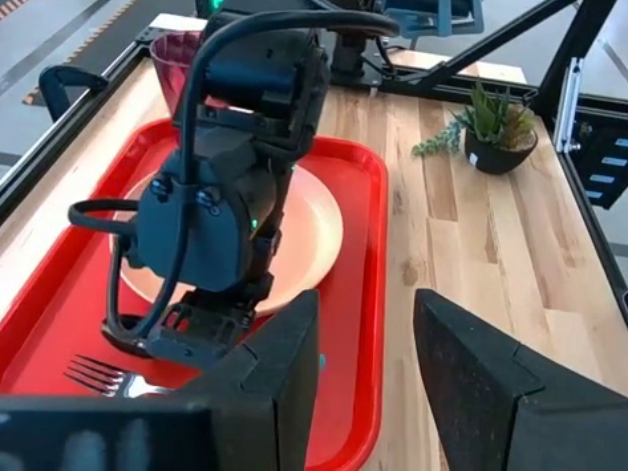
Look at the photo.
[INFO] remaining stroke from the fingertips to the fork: 21.8 centimetres
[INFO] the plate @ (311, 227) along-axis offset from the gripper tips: 39.6 centimetres
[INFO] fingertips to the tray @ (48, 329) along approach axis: 25.6 centimetres
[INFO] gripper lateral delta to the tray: left 28.4 centimetres
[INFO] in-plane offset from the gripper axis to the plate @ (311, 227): left 3.8 centimetres, down 11.3 centimetres
